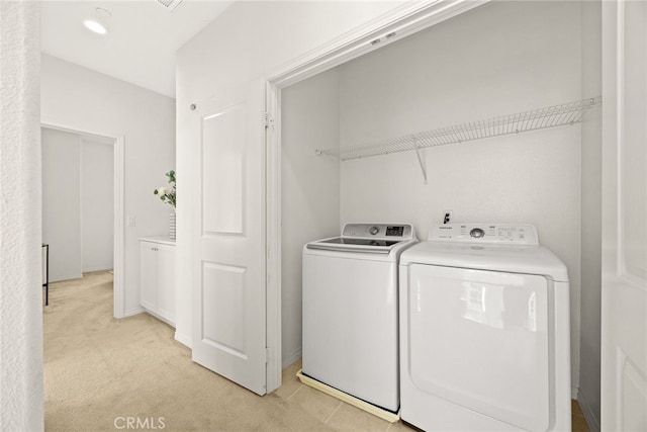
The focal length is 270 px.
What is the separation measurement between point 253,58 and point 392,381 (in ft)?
7.18

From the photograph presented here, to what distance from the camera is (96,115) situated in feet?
9.39

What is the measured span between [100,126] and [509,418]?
404 cm

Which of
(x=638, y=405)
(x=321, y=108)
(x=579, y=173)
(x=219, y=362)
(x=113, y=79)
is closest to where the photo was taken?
(x=638, y=405)

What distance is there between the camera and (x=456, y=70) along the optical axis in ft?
6.68

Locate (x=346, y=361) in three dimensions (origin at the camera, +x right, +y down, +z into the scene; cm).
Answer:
(14, 91, 170)

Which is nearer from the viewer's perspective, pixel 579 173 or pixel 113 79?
pixel 579 173

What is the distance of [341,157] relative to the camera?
8.43ft

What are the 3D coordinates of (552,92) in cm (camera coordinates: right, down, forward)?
(142, -77, 170)

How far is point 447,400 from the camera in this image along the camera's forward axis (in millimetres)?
1366

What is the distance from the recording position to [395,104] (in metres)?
2.32

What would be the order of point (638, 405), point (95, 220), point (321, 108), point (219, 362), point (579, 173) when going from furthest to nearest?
point (95, 220) > point (321, 108) > point (219, 362) > point (579, 173) > point (638, 405)

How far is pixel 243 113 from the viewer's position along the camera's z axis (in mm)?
1837

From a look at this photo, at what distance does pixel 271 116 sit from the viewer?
1.76 meters

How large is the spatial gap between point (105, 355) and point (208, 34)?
8.88ft

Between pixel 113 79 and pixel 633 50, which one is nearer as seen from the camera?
pixel 633 50

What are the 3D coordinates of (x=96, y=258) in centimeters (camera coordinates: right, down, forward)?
(-442, 83, 532)

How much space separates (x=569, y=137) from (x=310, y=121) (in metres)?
1.73

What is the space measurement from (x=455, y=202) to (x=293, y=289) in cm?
139

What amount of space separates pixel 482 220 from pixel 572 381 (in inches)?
42.2

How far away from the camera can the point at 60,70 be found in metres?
2.65

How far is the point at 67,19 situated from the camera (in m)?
2.20
